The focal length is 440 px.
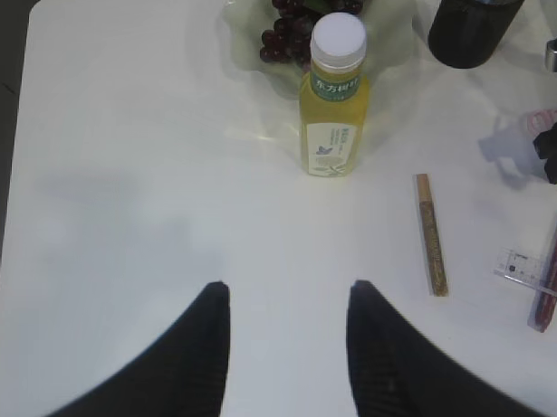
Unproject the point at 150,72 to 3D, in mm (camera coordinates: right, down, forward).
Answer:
(-160, -170, 555)

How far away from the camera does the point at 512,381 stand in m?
0.422

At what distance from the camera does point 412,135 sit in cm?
50.6

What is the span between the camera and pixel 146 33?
1.886 feet

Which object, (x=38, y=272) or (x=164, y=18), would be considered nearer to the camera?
(x=38, y=272)

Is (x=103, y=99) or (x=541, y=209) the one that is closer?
(x=541, y=209)

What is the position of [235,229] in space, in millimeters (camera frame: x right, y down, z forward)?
(-46, 23, 483)

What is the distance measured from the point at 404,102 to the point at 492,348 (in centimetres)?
27.8

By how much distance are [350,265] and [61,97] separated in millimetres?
405

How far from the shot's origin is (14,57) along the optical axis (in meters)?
1.051

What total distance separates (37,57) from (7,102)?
1.866 feet

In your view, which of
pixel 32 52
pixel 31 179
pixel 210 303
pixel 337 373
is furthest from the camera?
pixel 32 52

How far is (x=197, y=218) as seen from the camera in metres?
0.490

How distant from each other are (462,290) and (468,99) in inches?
8.73

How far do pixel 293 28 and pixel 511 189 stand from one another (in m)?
0.292

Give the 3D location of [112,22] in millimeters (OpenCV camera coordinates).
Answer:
(-218, -245, 584)

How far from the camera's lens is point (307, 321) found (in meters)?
0.449

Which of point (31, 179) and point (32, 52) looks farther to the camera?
point (32, 52)

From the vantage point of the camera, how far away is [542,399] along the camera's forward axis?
0.416 m

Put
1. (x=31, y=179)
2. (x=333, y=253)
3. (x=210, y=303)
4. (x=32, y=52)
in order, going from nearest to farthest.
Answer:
(x=210, y=303), (x=333, y=253), (x=31, y=179), (x=32, y=52)

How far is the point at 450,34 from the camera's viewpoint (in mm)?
493

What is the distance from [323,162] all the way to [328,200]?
0.167 feet

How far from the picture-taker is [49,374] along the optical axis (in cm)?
45.0
